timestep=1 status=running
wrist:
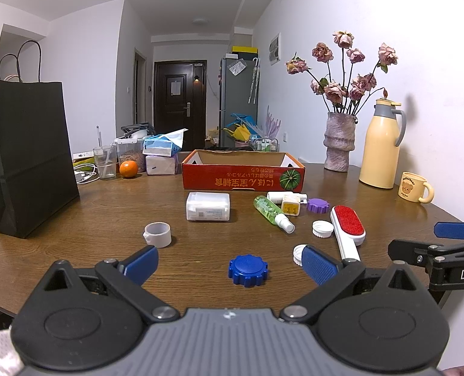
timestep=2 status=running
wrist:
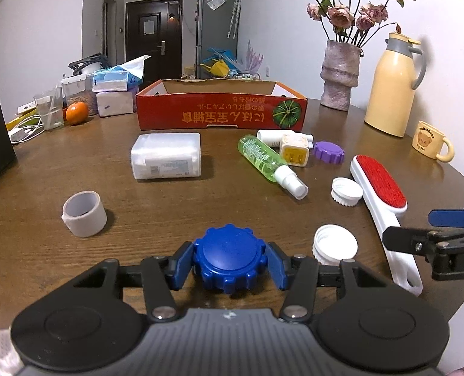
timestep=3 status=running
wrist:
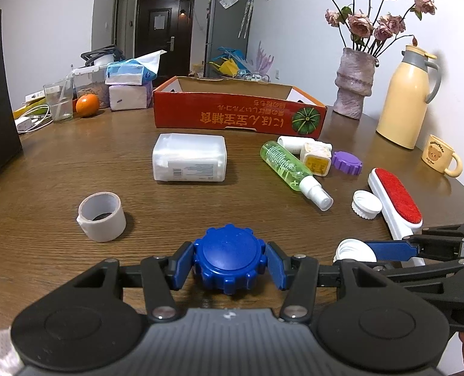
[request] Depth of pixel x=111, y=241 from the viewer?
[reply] Roughly 0.178 m
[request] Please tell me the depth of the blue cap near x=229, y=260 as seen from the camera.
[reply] Roughly 0.136 m
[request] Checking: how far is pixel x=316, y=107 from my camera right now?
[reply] Roughly 0.386 m
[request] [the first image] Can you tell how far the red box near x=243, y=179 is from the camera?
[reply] Roughly 0.590 m
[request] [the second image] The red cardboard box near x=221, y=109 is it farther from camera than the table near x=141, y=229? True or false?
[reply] True
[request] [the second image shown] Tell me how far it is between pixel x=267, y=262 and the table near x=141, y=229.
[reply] Roughly 0.124 m
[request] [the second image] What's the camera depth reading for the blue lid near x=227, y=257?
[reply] Roughly 0.139 m
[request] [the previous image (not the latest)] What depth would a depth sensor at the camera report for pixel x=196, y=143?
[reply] Roughly 0.269 m
